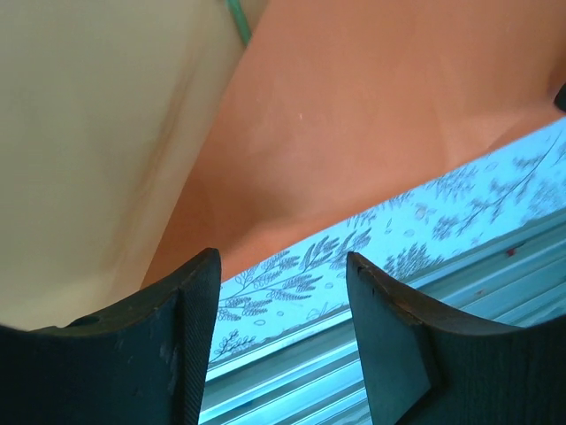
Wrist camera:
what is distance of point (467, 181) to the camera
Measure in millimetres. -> 233 millimetres
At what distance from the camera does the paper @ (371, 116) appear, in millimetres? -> 191 millimetres
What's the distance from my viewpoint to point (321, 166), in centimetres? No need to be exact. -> 19 centimetres
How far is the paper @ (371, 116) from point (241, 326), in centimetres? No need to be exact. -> 14 centimetres
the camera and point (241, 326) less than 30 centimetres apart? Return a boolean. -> True
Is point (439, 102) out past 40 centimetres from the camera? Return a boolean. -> False
